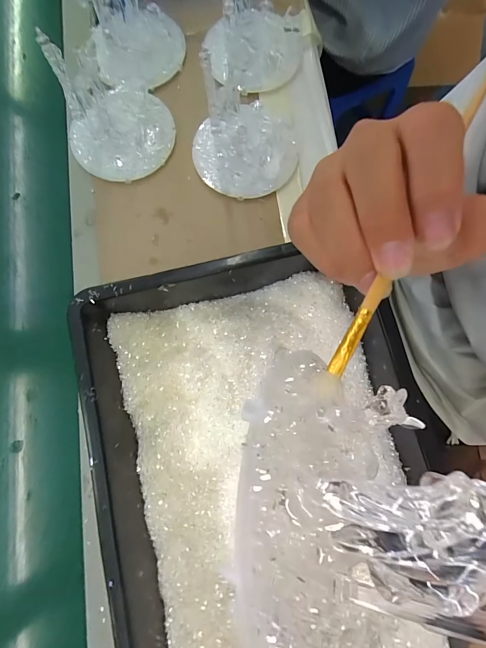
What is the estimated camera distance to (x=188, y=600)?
291 millimetres

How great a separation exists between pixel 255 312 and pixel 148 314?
114 mm

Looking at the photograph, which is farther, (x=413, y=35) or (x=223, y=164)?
(x=413, y=35)

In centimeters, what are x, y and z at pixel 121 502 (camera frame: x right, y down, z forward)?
(-11.1, 16.4, 28.5)

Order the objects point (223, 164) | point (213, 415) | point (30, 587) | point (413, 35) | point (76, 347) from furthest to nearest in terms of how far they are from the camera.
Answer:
point (30, 587), point (413, 35), point (223, 164), point (213, 415), point (76, 347)

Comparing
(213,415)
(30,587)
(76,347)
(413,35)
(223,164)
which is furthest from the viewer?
(30,587)

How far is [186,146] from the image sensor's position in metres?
0.41

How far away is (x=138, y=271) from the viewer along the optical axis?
380 millimetres

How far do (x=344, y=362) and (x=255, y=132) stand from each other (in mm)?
368

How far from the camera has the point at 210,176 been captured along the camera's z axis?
38.2cm

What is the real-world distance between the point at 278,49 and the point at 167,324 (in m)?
0.38

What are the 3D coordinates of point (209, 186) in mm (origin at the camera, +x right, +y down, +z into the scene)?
(-42, -170, 384)

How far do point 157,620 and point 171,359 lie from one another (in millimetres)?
235

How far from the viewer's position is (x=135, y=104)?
40.2 cm

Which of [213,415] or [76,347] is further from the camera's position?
[213,415]

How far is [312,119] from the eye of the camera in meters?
0.40

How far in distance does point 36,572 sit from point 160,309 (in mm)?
993

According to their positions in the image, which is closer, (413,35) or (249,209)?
(249,209)

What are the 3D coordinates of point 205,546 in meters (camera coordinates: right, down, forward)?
(-0.036, 0.216, 0.301)

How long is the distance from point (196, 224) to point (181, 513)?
1.038 ft

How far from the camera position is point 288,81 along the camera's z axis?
41.5 centimetres

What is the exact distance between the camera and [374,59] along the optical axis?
604 mm

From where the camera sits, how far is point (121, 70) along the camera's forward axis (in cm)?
40.3
